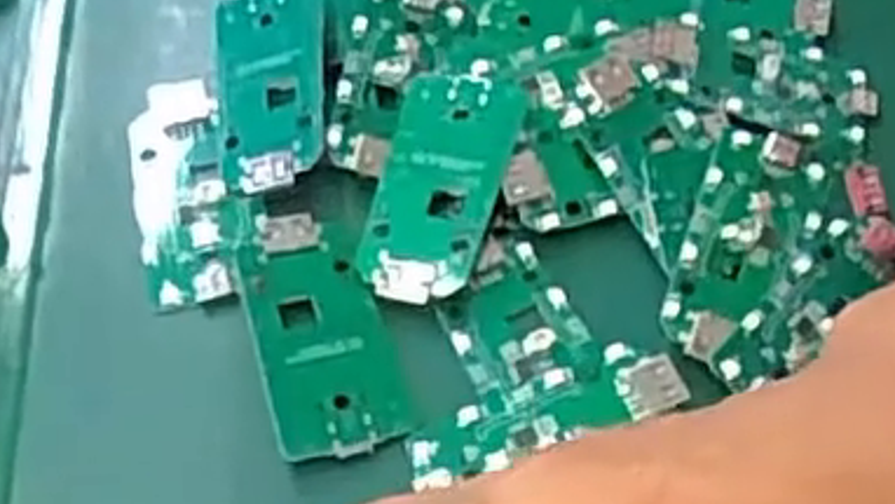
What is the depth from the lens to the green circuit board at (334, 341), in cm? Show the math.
Edge pixels: (289, 215), (353, 459)
Actual span across the line of sight ≈ 6.0 cm
Span in pixels = √((353 − 289)² + (459 − 215)²) = 252 px
Focal length ≈ 1430 px
Distance = focal length × actual span / span in pixels = 1430 × 6.0 / 252 = 34.0 cm
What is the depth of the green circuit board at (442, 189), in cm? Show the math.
Edge pixels: (475, 73), (405, 306)
Actual span across the line of sight ≈ 6.2 cm
Span in pixels = √((475 − 405)² + (306 − 73)²) = 243 px
Distance = focal length × actual span / span in pixels = 1430 × 6.2 / 243 = 36.5 cm
